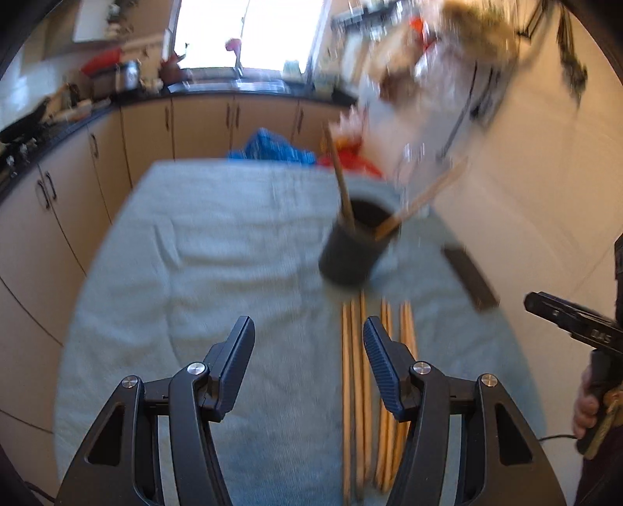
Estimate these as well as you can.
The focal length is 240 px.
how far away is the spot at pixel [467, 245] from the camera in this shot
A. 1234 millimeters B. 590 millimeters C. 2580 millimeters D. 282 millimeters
B. 590 millimeters
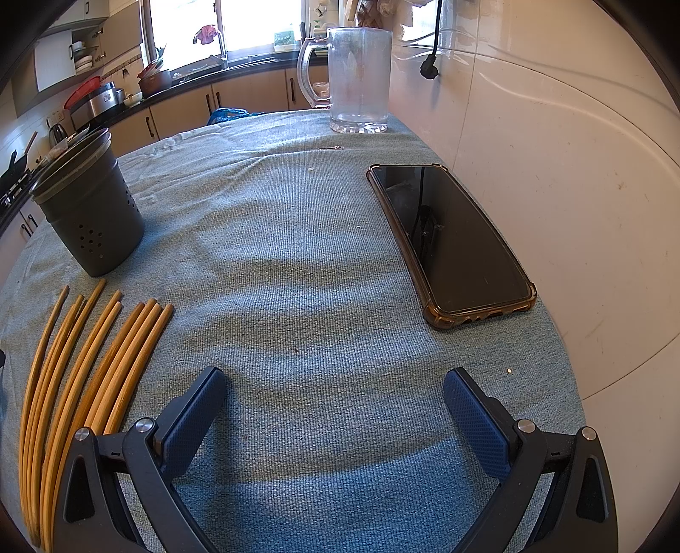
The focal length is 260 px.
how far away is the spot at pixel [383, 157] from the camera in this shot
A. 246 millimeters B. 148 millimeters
A. 246 millimeters
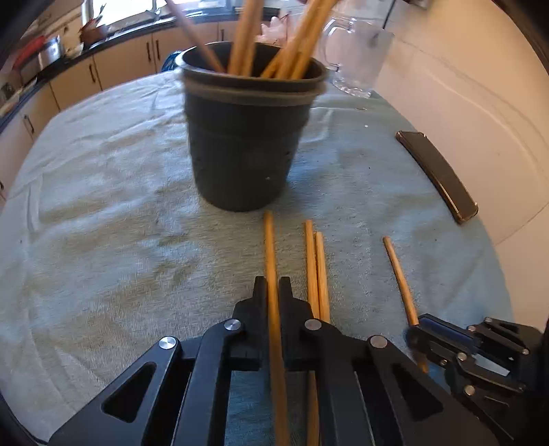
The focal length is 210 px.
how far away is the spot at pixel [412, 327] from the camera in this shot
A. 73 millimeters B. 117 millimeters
B. 117 millimeters
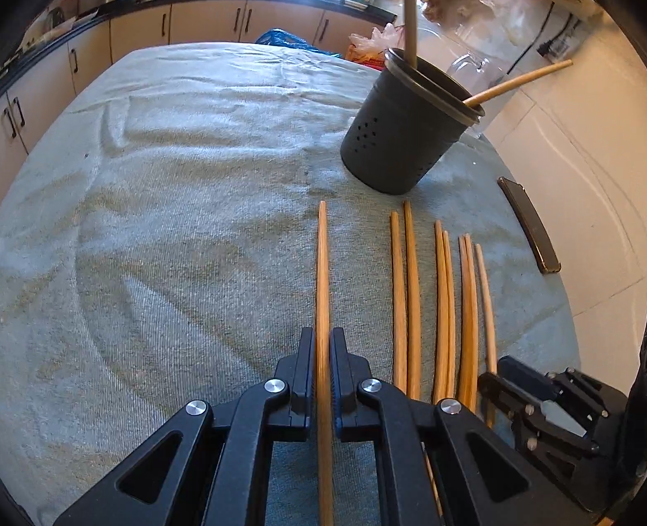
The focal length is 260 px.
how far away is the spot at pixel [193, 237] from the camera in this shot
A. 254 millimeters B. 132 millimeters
B. 132 millimeters
